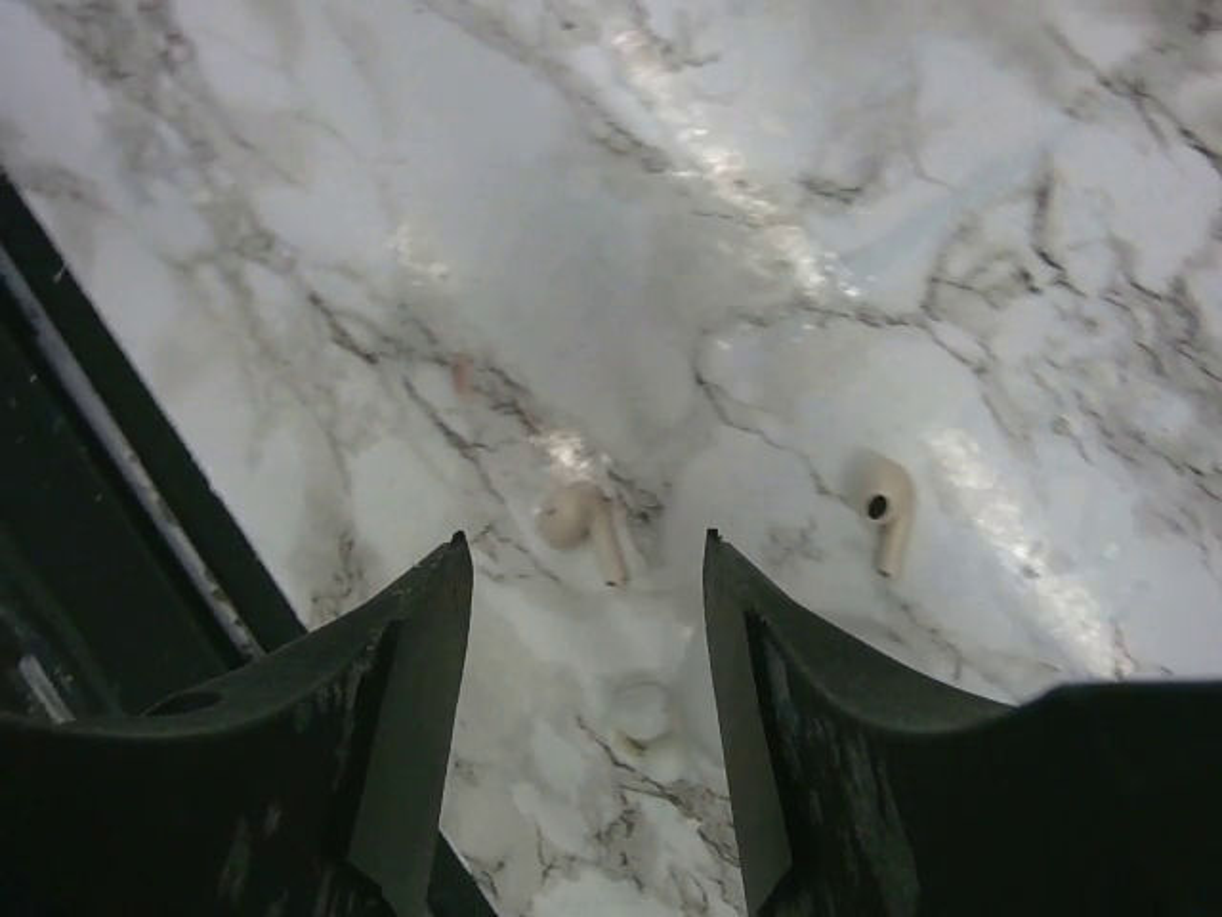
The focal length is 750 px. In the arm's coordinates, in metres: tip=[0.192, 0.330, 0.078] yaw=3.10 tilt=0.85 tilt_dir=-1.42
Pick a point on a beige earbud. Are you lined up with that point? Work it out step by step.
Beige earbud: at (575, 514)
Going straight down, the gripper lands at: (643, 522)
Error right in the image ≈ -0.019 m
Error up in the image ≈ 0.002 m
Image right, in the arm's axes = (cos(yaw), sin(yaw)) = (cos(3.10), sin(3.10)) = (-0.999, 0.042)
Image up, in the arm's axes = (-sin(yaw), cos(yaw)) = (-0.042, -0.999)
Move = error right · image right + error up · image up = -0.019 · (-0.999, 0.042) + 0.002 · (-0.042, -0.999) = (0.019, -0.003) m
Goal = tip + move = (0.192, 0.330) + (0.019, -0.003) = (0.211, 0.327) m
Distance to move = √(0.019² + (-0.003)²) = 0.019 m
Lined up (within 0.02 m)? 0.019 < 0.02, so yes
